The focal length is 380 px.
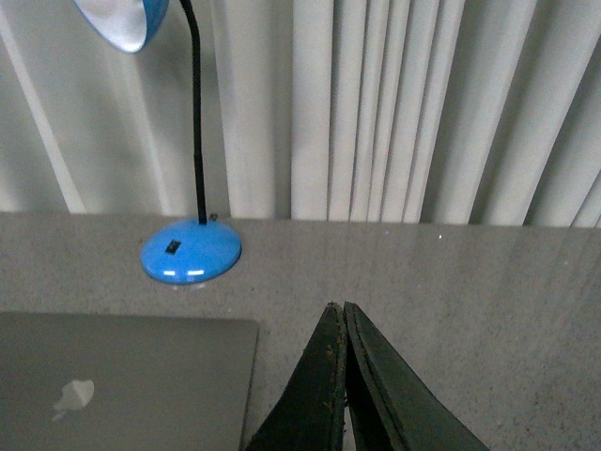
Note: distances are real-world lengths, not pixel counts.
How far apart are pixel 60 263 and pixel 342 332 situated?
0.56 metres

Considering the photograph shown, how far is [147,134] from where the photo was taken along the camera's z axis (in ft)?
1.82

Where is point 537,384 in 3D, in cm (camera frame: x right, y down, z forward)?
(23.3, 15.2, 36.5)

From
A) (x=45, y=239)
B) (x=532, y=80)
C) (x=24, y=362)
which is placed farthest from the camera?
(x=45, y=239)

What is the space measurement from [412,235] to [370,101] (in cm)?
21.9

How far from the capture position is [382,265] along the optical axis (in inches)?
20.66

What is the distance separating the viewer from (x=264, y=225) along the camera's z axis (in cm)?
61.2

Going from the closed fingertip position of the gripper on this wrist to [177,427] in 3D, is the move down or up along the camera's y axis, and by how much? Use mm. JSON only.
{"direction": "down", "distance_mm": 148}

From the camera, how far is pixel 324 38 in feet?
1.51

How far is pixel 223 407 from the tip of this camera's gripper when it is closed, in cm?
28.5

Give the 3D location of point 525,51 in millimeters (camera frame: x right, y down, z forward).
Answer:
(304, -243, 502)

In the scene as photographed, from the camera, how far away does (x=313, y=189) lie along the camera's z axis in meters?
0.59

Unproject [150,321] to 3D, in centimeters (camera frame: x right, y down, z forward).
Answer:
(-17.0, 10.4, 42.2)

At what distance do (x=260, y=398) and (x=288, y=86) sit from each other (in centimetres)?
41.7

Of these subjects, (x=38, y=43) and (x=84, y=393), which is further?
(x=38, y=43)

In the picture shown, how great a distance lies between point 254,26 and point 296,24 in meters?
0.05

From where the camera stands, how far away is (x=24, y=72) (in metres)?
0.50

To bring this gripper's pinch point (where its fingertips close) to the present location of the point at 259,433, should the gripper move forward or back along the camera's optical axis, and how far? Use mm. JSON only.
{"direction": "back", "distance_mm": 42}

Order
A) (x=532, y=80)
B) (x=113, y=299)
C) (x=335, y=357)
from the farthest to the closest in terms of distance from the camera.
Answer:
(x=532, y=80)
(x=113, y=299)
(x=335, y=357)

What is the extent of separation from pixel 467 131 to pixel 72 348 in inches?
22.65

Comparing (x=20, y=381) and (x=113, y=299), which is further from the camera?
(x=113, y=299)

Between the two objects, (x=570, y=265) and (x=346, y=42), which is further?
(x=570, y=265)

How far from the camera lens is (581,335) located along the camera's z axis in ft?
1.38

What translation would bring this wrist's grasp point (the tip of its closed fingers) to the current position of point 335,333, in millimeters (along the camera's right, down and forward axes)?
(0, 0, -17)

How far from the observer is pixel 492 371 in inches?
14.89

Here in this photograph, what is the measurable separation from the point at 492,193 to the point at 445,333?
0.991 feet

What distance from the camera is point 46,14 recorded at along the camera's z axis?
1.581 feet
